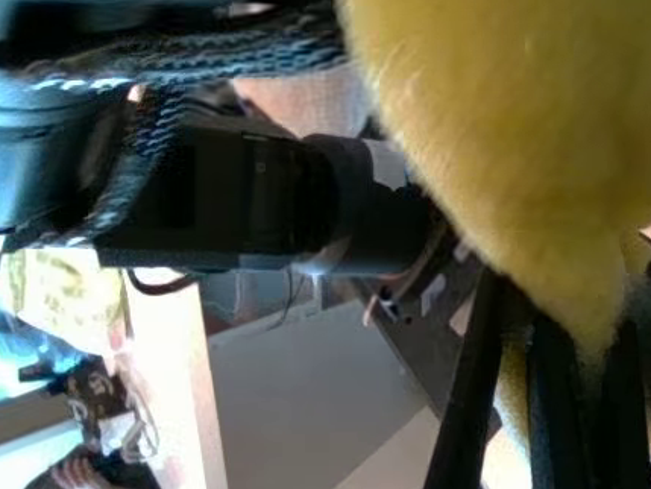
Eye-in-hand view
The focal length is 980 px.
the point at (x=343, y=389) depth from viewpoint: 2.1m
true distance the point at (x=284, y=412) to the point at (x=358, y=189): 1.5m
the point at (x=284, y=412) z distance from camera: 2.0m
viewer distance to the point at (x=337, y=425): 2.0m
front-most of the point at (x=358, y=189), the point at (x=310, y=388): the point at (x=358, y=189)
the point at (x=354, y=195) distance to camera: 0.6m
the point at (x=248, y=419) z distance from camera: 2.0m
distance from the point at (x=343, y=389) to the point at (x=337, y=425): 0.1m
